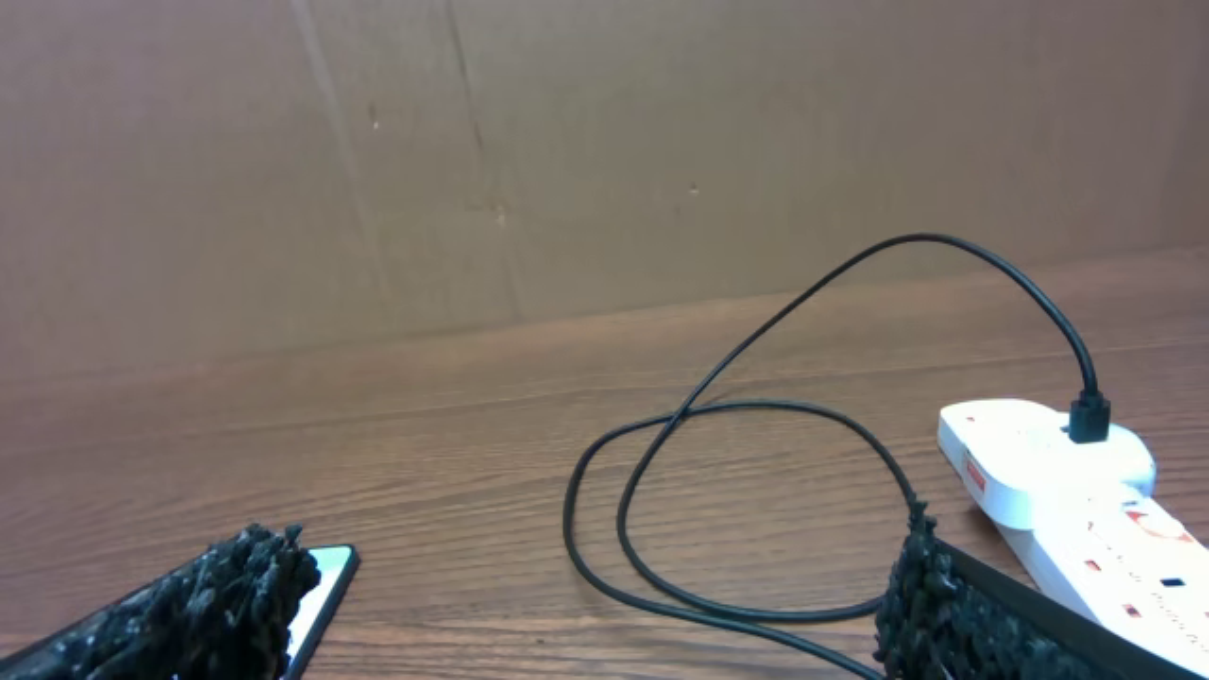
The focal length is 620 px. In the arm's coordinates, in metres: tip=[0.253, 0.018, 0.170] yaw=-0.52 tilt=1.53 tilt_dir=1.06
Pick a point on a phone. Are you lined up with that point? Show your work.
Phone: at (337, 560)
Going straight down, the gripper lands: below the image
Offset right in the image ≈ -0.188 m
Offset up in the image ≈ 0.192 m
Image right, in the arm's axes = (cos(yaw), sin(yaw)) = (cos(-0.52), sin(-0.52)) = (0.868, -0.497)
Image up, in the arm's axes = (-sin(yaw), cos(yaw)) = (0.497, 0.868)
Move = offset right · image right + offset up · image up = -0.188 · (0.868, -0.497) + 0.192 · (0.497, 0.868) = (-0.068, 0.260) m
Target = tip + move = (0.253, 0.018) + (-0.068, 0.260) = (0.185, 0.278) m
Length of the move = √((-0.068)² + 0.260²) = 0.269 m
Lined up (within 0.02 m)? 0.269 ≥ 0.02, so no
